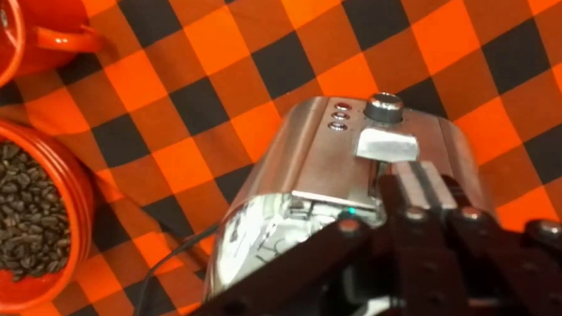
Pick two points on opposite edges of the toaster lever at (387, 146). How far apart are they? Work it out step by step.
Physical span ≈ 3.1 cm
Opposite edges: (358, 140), (419, 153)
Apparent span = √((419 − 358)² + (153 − 140)²) = 62 px
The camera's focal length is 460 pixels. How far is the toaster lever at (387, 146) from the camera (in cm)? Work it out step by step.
Depth = focal length × physical span / apparent span = 460 × 3.1 / 62 = 23.0 cm
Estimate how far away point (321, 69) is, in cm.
36.2
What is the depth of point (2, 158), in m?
0.398
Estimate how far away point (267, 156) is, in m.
0.289
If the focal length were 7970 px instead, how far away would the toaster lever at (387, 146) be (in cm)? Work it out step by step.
Depth = focal length × physical span / apparent span = 7970 × 3.1 / 62 = 398.5 cm
